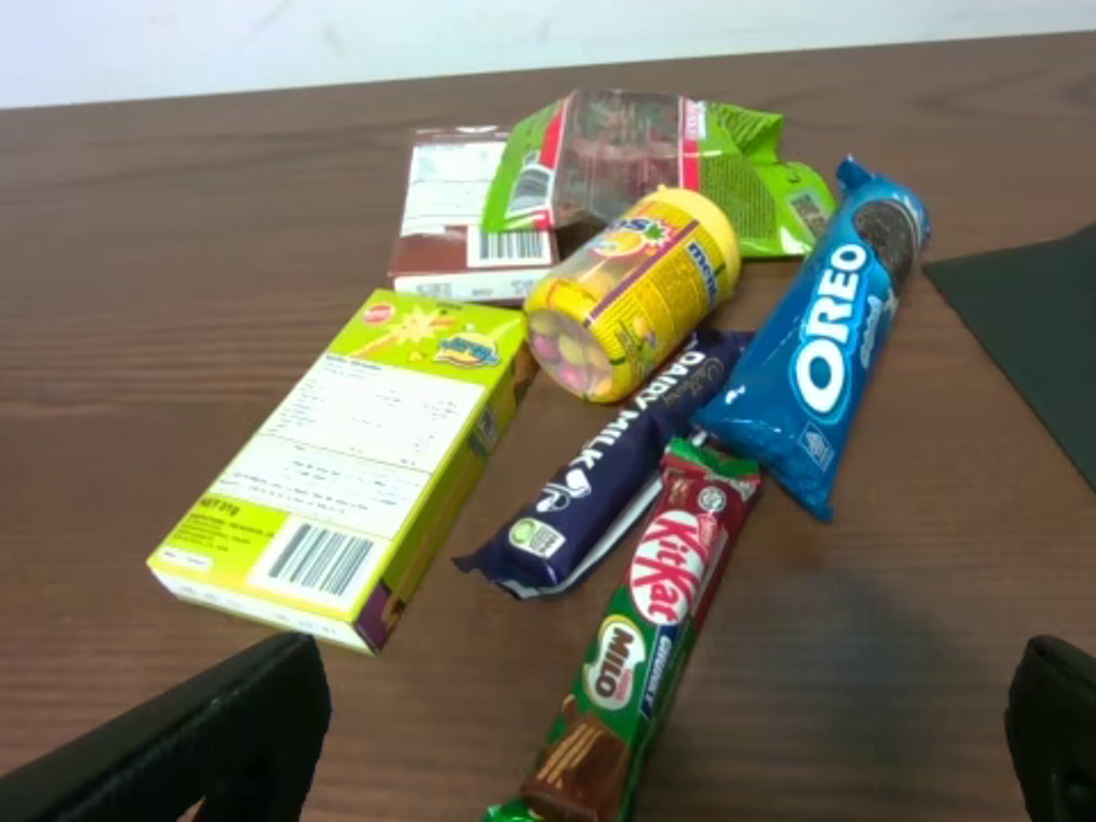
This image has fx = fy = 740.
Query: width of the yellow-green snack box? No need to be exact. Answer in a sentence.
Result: In reality, the yellow-green snack box is 80 millimeters wide.
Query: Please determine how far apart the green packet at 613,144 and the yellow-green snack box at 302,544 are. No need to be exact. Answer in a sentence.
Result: Measured in 3D, the distance from the green packet at 613,144 to the yellow-green snack box at 302,544 is 259 millimeters.
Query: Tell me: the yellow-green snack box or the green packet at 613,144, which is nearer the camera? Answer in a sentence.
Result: Of the yellow-green snack box and the green packet at 613,144, the shallower in depth is the yellow-green snack box.
